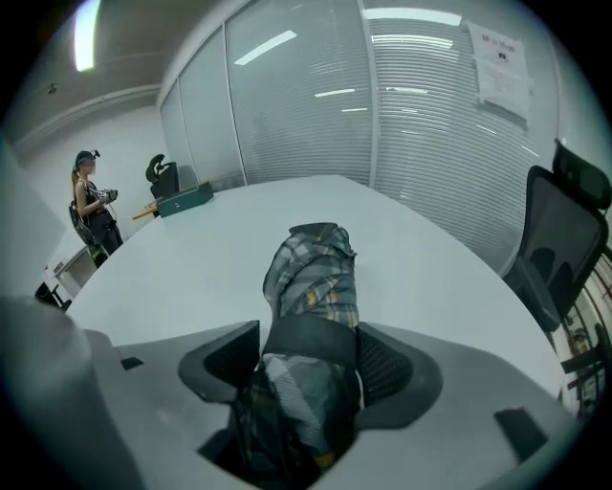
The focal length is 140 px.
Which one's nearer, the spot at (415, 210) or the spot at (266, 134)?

the spot at (415, 210)

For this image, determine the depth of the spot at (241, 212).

approximately 368 millimeters

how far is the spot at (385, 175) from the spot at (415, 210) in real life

approximately 255 millimeters

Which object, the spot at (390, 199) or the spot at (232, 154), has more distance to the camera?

the spot at (232, 154)

